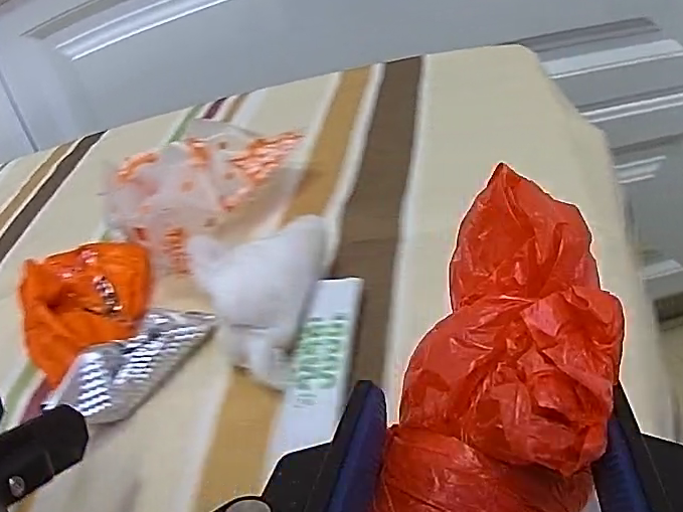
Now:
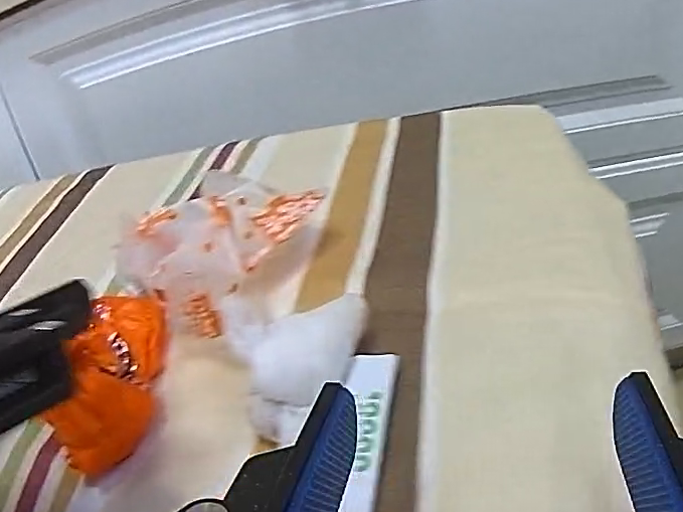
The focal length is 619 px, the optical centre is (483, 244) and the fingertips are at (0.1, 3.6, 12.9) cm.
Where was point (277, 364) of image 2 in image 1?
[241, 289]
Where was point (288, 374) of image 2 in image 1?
[250, 297]
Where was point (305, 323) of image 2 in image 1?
[269, 248]
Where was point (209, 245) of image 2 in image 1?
[188, 185]
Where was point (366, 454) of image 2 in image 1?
[332, 372]
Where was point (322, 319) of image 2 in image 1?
[286, 243]
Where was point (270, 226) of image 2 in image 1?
[249, 167]
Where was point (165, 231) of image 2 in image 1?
[146, 175]
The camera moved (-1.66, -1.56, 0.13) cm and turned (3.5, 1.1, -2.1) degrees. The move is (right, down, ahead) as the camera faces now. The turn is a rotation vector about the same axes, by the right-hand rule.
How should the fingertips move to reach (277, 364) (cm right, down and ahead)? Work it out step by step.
In image 1: (241, 289)
Lens distortion: too large to triangulate
Depth ≈ 19.6 cm
Right of the camera ≈ -6.9 cm
Down from the camera ≈ 4.0 cm
Offset = (right, down, depth) − fingertips = (-6.9, 4.0, 19.6) − (0.1, 3.6, 12.9) = (-7.0, 0.4, 6.7) cm
Between the fingers? no
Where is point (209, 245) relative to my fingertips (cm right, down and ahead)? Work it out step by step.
In image 1: (188, 185)
Lens distortion: too large to triangulate
Depth ≈ 24.1 cm
Right of the camera ≈ -11.5 cm
Down from the camera ≈ 0.1 cm
Offset = (right, down, depth) − fingertips = (-11.5, 0.1, 24.1) − (0.1, 3.6, 12.9) = (-11.6, -3.5, 11.2) cm
Between the fingers? no
